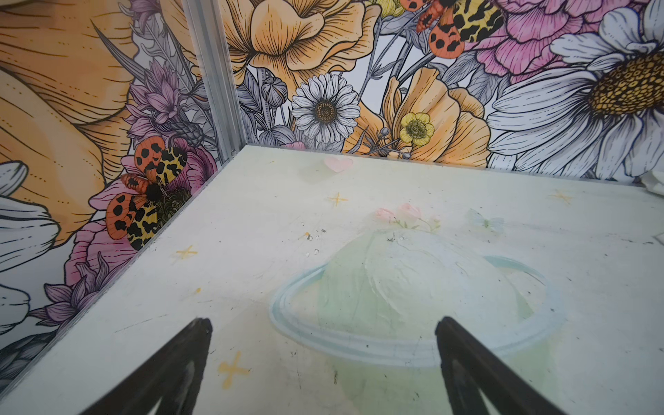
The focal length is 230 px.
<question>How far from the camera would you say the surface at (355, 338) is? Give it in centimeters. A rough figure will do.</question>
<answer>20 centimeters.</answer>
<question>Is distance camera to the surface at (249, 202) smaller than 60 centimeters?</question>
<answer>Yes.</answer>
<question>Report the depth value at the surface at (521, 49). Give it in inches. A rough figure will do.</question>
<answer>13 inches.</answer>
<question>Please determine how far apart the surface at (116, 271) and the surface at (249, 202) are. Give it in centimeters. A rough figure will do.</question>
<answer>18 centimeters.</answer>
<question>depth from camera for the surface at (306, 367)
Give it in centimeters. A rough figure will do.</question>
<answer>18 centimeters.</answer>
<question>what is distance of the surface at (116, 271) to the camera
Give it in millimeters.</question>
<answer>294 millimeters.</answer>
